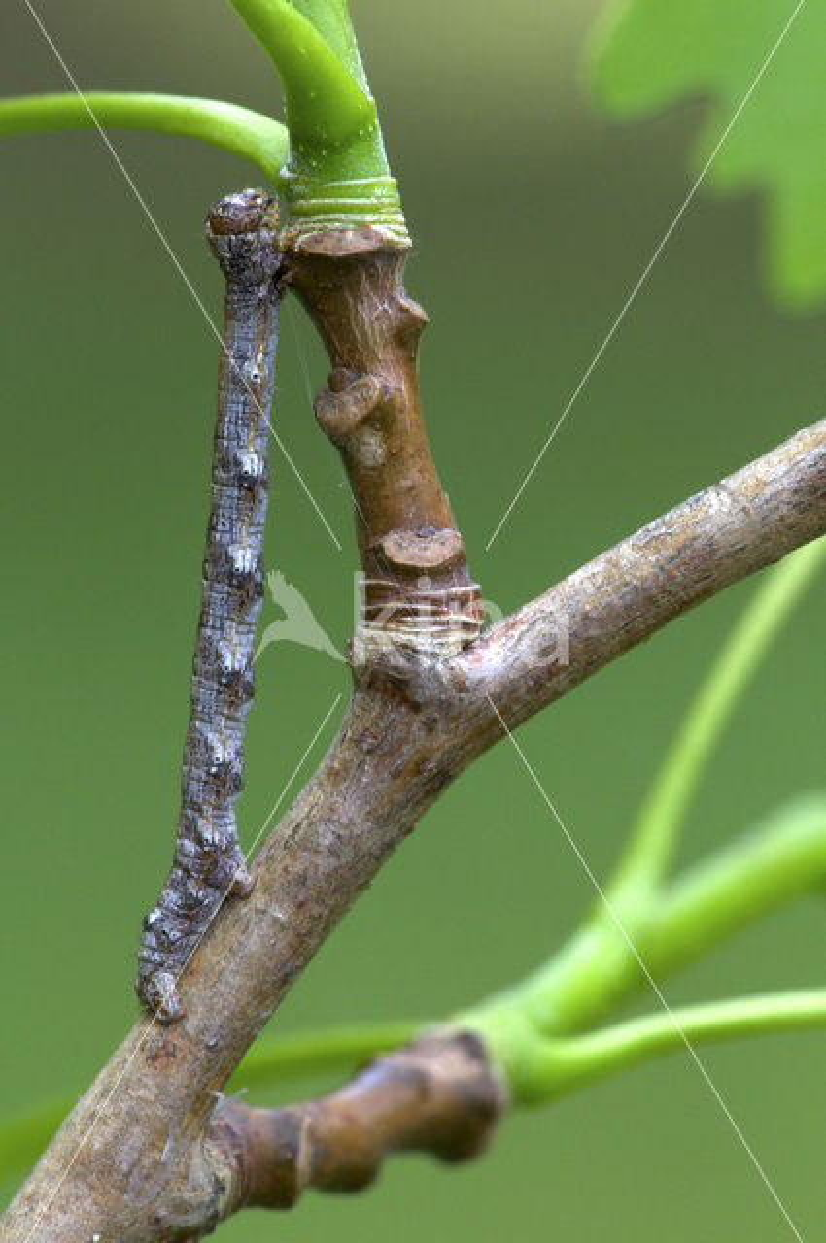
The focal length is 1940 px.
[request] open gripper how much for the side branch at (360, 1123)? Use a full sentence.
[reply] To fit around the side branch at (360, 1123), the fingers should spread 0.3 cm.
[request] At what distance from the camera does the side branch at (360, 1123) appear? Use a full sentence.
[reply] The side branch at (360, 1123) lies at roughly 6.7 cm from the camera.
